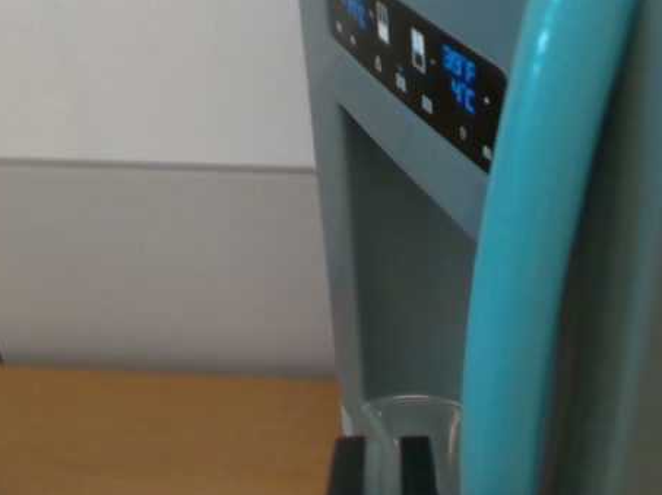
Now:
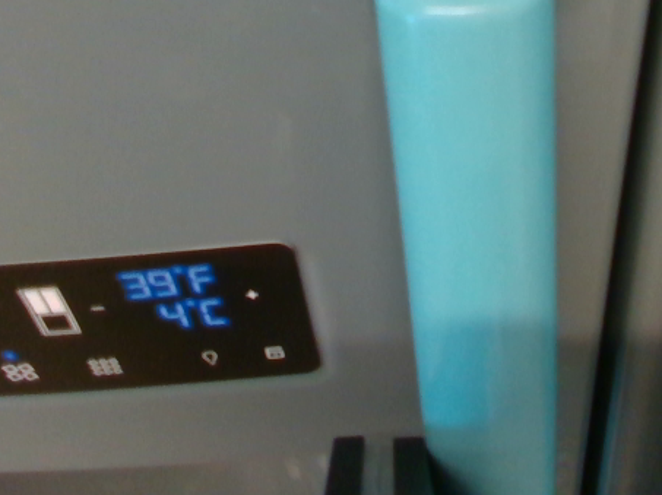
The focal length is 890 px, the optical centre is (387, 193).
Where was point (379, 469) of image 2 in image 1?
on the gripper
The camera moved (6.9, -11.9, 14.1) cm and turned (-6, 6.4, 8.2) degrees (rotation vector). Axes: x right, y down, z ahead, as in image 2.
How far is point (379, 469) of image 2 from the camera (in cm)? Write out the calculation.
In image 1: it moves with the camera, so can't triangulate
Estimated depth ≈ 13.9 cm
